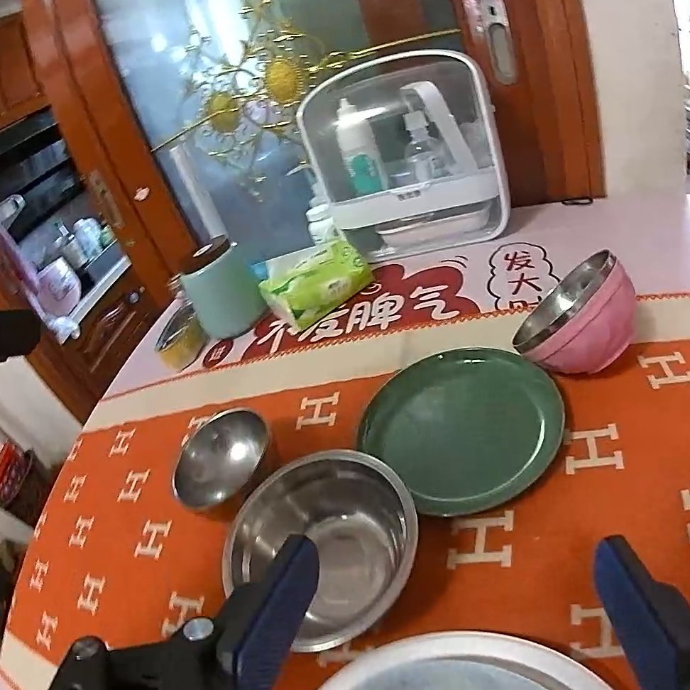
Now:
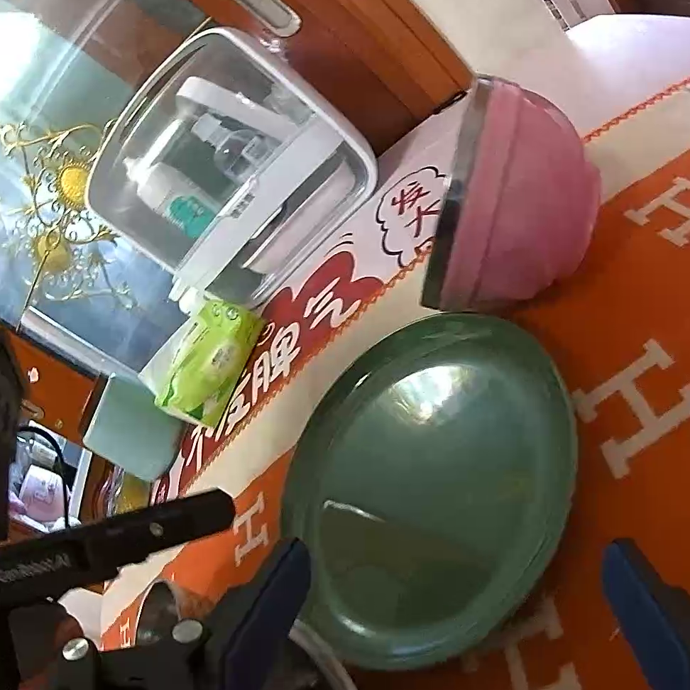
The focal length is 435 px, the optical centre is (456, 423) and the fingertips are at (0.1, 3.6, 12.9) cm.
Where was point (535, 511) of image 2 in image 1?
[521, 470]
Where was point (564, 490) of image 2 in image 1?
[540, 467]
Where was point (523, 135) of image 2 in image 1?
[609, 302]
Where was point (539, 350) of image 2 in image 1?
[559, 400]
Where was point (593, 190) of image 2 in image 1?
[627, 337]
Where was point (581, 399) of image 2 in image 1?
[567, 433]
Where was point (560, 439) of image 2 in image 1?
[550, 445]
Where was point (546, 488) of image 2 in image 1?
[532, 463]
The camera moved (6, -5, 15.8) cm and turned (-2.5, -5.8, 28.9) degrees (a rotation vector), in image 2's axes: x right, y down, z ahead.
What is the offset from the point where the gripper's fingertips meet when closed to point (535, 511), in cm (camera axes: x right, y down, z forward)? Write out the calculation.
In image 1: (521, 470)
Lens distortion: small
Corrected for the turn = (521, 470) rotated by (2.5, 5.8, -28.9) degrees = (575, 403)
Shift in y = 403 - 511 = -108 px
Pixels from centre = 403 - 423 = -20 px
Depth = (focal length * move down - pixels from centre * move ahead) / shift = (435 * (-5) - (-20) * 15.8) / (-108) = (-2175 - (-316)) / (-108) = -1859 / (-108) = 17.2 cm
Right of the camera = (x - centre x) * depth / focal length = (535 - 456) * 17.2 / 435 = 3.1 cm
Down from the camera = (y - centre y) * depth / focal length = (511 - 423) * 17.2 / 435 = 3.5 cm
From the fingertips = (right, down, depth) - fingertips = (3.1, 3.5, 17.2) - (0.1, 3.6, 12.9) = (3.0, -0.1, 4.3) cm
Is that point where the fingertips would close? no
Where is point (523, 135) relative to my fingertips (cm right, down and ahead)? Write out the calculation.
In image 1: (609, 302)
Lens distortion: too large to triangulate
Depth ≈ 13.6 cm
Right of the camera ≈ 2.5 cm
Down from the camera ≈ -10.8 cm
From the fingertips = (right, down, depth) - fingertips = (2.5, -10.8, 13.6) - (0.1, 3.6, 12.9) = (2.4, -14.4, 0.7) cm
Is that point where the fingertips would close? no
